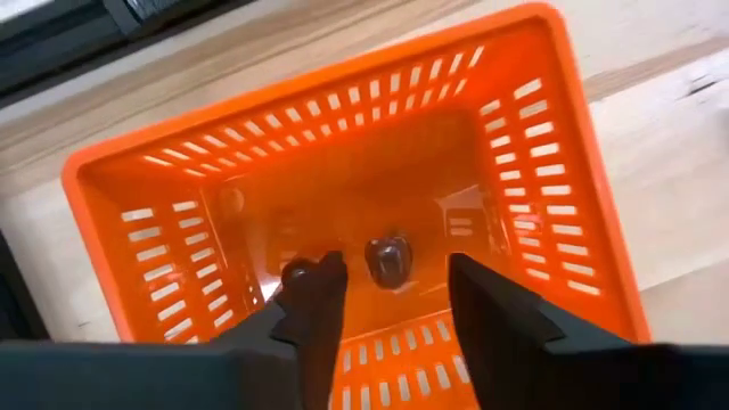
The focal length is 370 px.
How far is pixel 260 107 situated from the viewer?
0.352 feet

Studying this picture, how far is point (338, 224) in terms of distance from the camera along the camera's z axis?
16.1 cm

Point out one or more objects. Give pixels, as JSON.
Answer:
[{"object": "orange tray", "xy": [548, 171]}]

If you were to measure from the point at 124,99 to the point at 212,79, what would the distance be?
39 mm

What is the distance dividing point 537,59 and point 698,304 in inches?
5.65

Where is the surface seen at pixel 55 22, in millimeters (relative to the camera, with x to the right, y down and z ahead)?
(-117, -70, 137)

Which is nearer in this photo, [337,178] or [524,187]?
[524,187]

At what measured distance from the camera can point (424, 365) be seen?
0.135 m

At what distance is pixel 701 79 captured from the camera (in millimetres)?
158

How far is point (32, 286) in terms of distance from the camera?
0.165 metres

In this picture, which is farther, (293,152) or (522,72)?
(293,152)

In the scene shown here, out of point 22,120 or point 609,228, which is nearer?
point 609,228

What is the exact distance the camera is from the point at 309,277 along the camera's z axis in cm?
8.5

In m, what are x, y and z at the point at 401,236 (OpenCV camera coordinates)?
(0.015, 0.012, 0.162)

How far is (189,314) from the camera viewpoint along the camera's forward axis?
0.440 feet

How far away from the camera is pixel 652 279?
164 millimetres

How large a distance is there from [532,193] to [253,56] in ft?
0.415

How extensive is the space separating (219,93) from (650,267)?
0.206 metres
